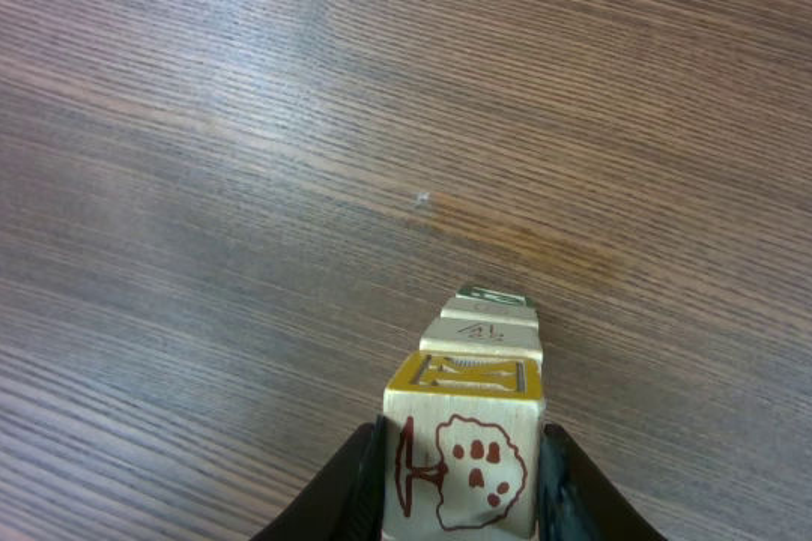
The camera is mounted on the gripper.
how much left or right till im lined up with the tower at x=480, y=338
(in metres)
0.004 m to the right
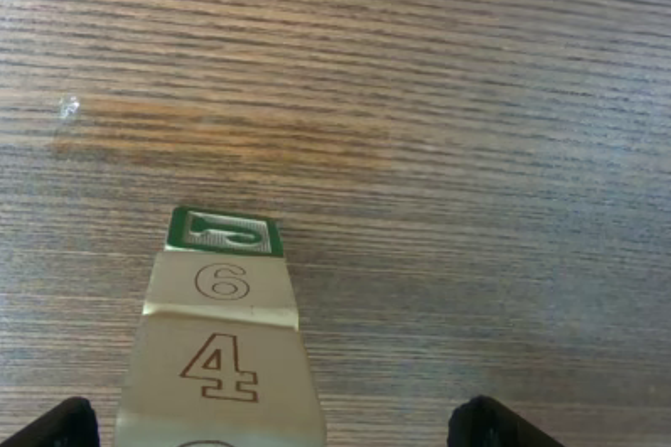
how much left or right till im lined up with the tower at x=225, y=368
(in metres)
0.009 m to the left
